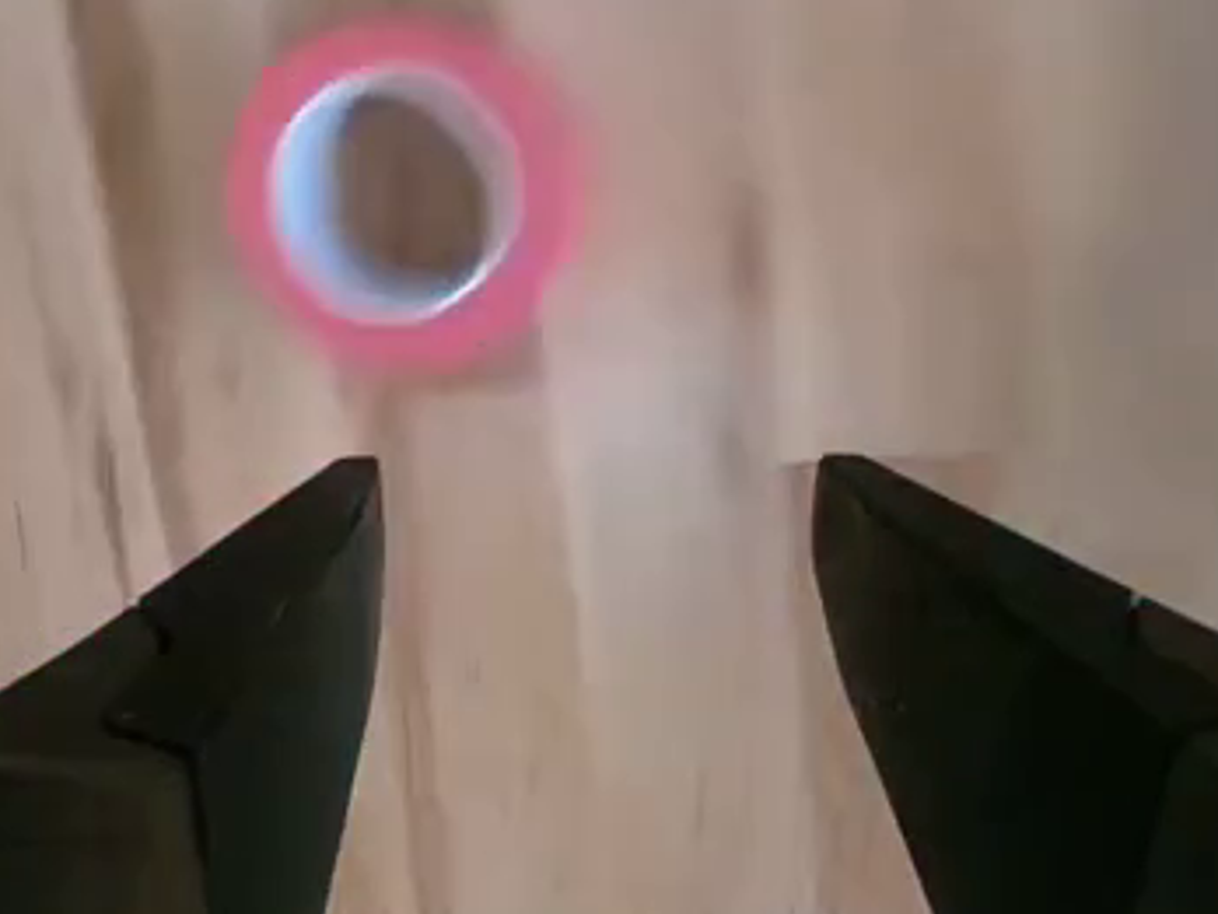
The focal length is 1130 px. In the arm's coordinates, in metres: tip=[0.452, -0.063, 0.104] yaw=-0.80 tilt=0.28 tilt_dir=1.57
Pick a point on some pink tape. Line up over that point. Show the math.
Pink tape: pixel (400, 194)
Spot straight below the gripper: (675, 313)
Gap right in the picture ≈ -0.053 m
Gap up in the picture ≈ 0.022 m
Picture right, in the arm's axes = (cos(yaw), sin(yaw)) = (cos(-0.80), sin(-0.80)) = (0.697, -0.717)
Picture up, in the arm's axes = (-sin(yaw), cos(yaw)) = (0.717, 0.697)
Move = gap right × picture right + gap up × picture up = -0.053 × (0.697, -0.717) + 0.022 × (0.717, 0.697) = (-0.021, 0.053) m
Target = tip + move = (0.452, -0.063) + (-0.021, 0.053) = (0.431, -0.010) m
Distance to move = √((-0.021)² + 0.053²) = 0.057 m
Lined up already (within 0.02 m)? 0.057 ≥ 0.02, so no
